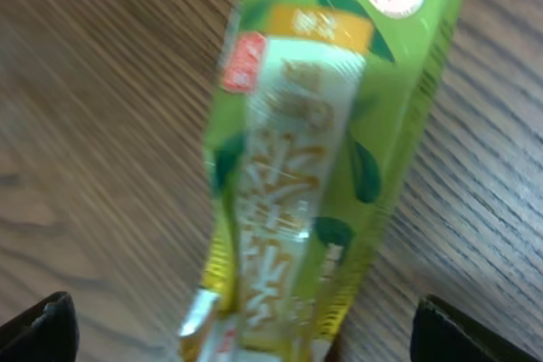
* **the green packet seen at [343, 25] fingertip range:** 7.0 cm
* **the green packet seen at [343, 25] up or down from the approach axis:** up
